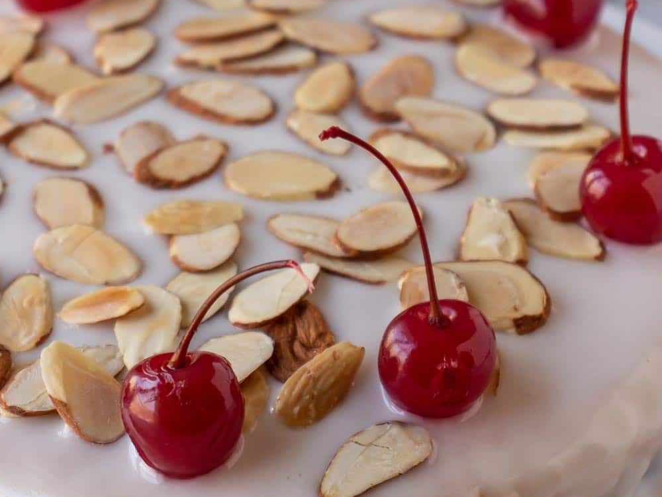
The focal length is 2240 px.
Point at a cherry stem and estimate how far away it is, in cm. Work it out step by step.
Position in the image: (416, 212)
Opposite edges: (339, 126), (447, 324)
Size in pixels = sqrt((447 - 339)**2 + (324 - 126)**2) = 226 px
Real size ~ 3.6 cm
Depth = focal length * real size / size in pixels = 2240 * 3.6 / 226 = 35.7 cm
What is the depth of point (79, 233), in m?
0.403
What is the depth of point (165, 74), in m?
0.448
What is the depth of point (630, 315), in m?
0.385
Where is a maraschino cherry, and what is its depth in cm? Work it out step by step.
Position in the image: (432, 336)
Opposite edges: (361, 138), (456, 415)
Size in pixels = sqrt((456 - 361)**2 + (415 - 138)**2) = 293 px
Real size ~ 4.7 cm
Depth = focal length * real size / size in pixels = 2240 * 4.7 / 293 = 35.9 cm
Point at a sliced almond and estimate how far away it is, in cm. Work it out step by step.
Position in the image: (281, 176)
Opposite edges: (224, 173), (339, 181)
Size in pixels = sqrt((339 - 224)**2 + (181 - 173)**2) = 115 px
Real size ~ 2.1 cm
Depth = focal length * real size / size in pixels = 2240 * 2.1 / 115 = 40.9 cm
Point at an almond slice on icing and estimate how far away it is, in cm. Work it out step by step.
Position in the image: (373, 460)
Opposite edges: (320, 490), (425, 430)
Size in pixels = sqrt((425 - 320)**2 + (490 - 430)**2) = 121 px
Real size ~ 1.9 cm
Depth = focal length * real size / size in pixels = 2240 * 1.9 / 121 = 35.2 cm
